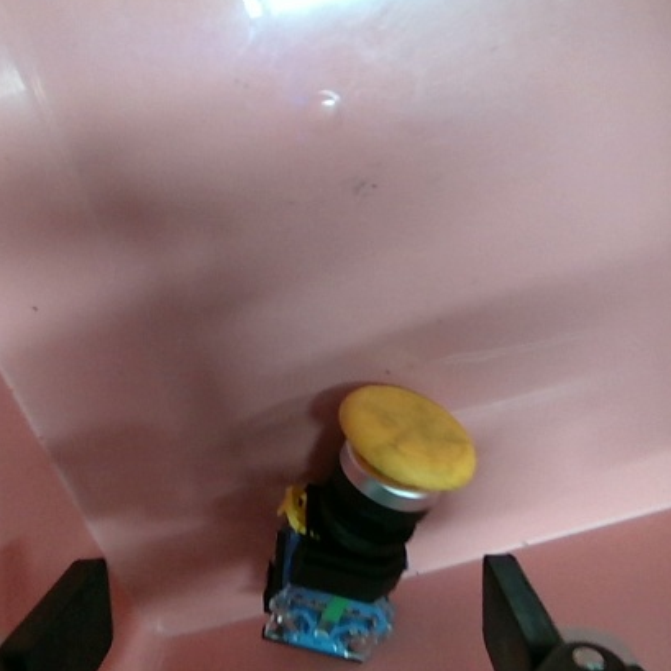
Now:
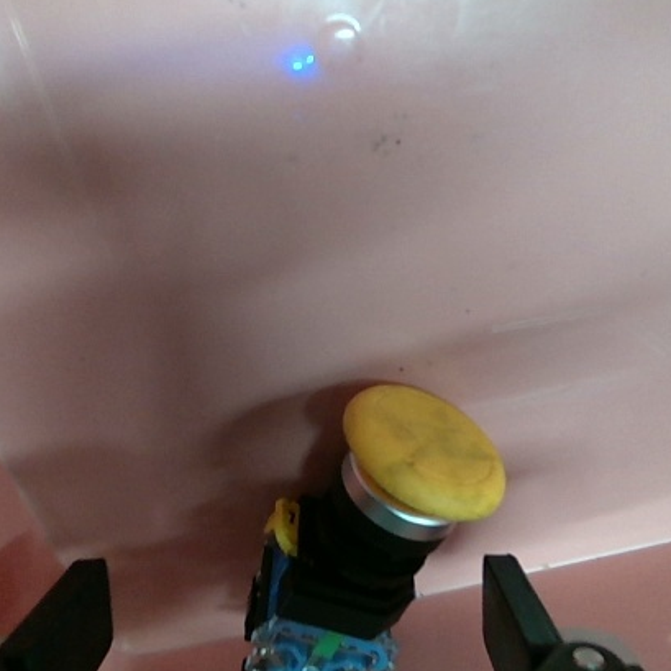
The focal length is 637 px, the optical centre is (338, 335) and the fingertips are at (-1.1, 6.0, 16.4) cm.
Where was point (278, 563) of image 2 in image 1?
[289, 542]
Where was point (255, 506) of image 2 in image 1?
[269, 496]
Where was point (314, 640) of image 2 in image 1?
[322, 606]
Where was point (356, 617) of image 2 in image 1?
[358, 582]
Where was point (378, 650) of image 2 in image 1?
[378, 613]
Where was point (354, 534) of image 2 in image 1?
[352, 510]
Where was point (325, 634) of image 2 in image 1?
[332, 599]
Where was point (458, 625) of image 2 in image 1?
[449, 596]
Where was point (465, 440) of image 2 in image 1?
[441, 427]
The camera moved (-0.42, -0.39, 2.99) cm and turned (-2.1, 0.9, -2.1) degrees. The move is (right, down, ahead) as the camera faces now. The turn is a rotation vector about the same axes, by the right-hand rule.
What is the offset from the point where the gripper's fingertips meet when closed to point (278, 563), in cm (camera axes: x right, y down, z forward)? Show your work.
Match in image 1: (289, 542)
Lens distortion: small
Corrected for the turn = (289, 542) rotated by (2.1, -0.9, 2.1) degrees = (272, 515)
Parallax in y = 515 − 563 = -48 px
Pixels from centre = 515 − 335 = 180 px
Depth = (focal length × move down − pixels from centre × move ahead) ÷ parallax = (637 × (-0.39) − 180 × 2.99) ÷ (-48) = (-248.43 − 538.2) ÷ (-48) = -786.63 ÷ (-48) = 16.4 cm
Right of the camera = (x − centre x) × depth ÷ focal length = (278 − 338) × 16.4 ÷ 637 = -1.5 cm
Down from the camera = (y − centre y) × depth ÷ focal length = (563 − 335) × 16.4 ÷ 637 = 5.9 cm
From the fingertips = (right, down, depth) − fingertips = (-1.5, 5.9, 16.4) − (-1.1, 6.0, 16.4) = (-0.4, -0.1, 0.0) cm
If I closed now, would that point be between the fingertips? yes
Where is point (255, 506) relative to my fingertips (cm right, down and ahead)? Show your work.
Match in image 1: (269, 496)
Lens distortion: small
Corrected for the turn = (269, 496) rotated by (2.1, -0.9, 2.1) degrees = (254, 469)
Parallax in y = 469 − 506 = -37 px
Pixels from centre = 469 − 335 = 134 px
Depth = (focal length × move down − pixels from centre × move ahead) ÷ parallax = (637 × (-0.39) − 134 × 2.99) ÷ (-37) = (-248.43 − 400.66) ÷ (-37) = -649.09 ÷ (-37) = 17.5 cm
Right of the camera = (x − centre x) × depth ÷ focal length = (255 − 338) × 17.5 ÷ 637 = -2.3 cm
Down from the camera = (y − centre y) × depth ÷ focal length = (506 − 335) × 17.5 ÷ 637 = 4.7 cm
From the fingertips = (right, down, depth) − fingertips = (-2.3, 4.7, 17.5) − (-1.1, 6.0, 16.4) = (-1.2, -1.3, 1.1) cm
If I closed now, would that point be between the fingertips? maybe
